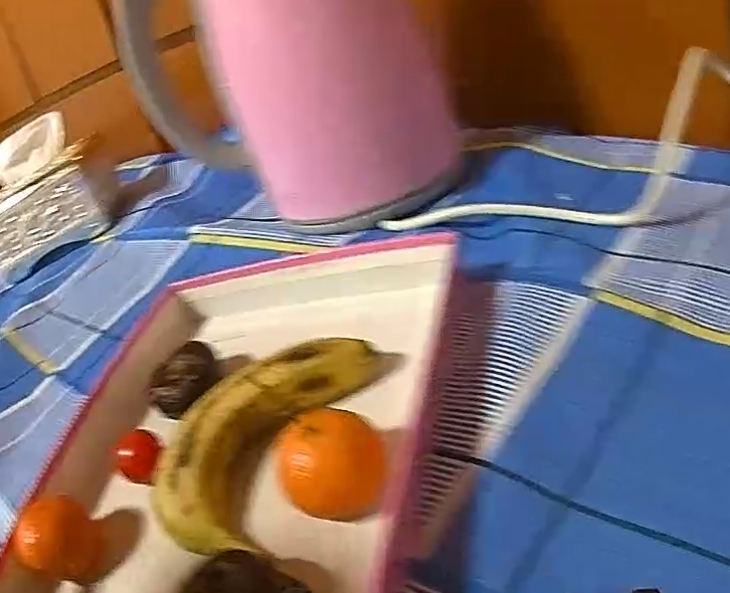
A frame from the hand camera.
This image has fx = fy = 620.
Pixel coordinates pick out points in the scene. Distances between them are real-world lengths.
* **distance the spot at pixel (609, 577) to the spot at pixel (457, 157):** 312 mm.
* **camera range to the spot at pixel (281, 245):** 429 mm.
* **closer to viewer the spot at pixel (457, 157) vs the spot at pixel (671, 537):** The spot at pixel (671, 537).
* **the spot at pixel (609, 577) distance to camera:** 169 mm.
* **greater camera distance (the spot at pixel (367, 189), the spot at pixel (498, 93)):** The spot at pixel (498, 93).
